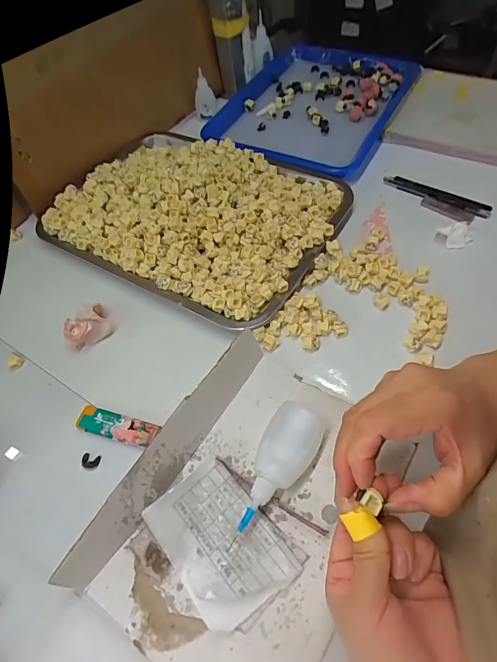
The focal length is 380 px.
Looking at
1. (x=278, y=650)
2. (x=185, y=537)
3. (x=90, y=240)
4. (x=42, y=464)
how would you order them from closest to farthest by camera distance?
(x=278, y=650)
(x=185, y=537)
(x=42, y=464)
(x=90, y=240)

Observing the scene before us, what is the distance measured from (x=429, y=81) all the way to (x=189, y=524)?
0.736 meters

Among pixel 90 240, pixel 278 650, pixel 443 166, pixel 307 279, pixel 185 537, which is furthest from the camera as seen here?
pixel 443 166

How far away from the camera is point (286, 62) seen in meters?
0.711

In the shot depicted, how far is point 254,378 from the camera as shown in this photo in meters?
0.360

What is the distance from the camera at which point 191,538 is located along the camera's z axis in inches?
11.40

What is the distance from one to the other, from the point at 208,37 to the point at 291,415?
633 millimetres

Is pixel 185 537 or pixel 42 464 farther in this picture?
pixel 42 464

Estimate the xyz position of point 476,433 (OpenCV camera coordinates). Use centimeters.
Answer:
(13.1, 5.9, 21.9)

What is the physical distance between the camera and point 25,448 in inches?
13.71

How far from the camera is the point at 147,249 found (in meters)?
0.430

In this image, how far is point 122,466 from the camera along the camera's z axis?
0.333 m

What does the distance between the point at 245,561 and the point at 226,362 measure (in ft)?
0.496

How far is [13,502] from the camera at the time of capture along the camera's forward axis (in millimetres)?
324

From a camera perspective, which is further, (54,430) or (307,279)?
(307,279)

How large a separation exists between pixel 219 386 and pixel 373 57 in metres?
0.642

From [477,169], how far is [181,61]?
465mm

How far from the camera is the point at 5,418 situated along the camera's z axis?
14.27 inches

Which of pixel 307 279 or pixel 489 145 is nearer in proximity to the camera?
pixel 307 279

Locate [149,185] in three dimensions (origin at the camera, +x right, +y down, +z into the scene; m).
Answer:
(-0.119, -0.175, 0.460)

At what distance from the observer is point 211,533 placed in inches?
11.44

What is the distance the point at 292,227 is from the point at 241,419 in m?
0.225

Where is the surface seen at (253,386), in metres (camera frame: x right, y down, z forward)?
(0.005, 0.052, 0.357)
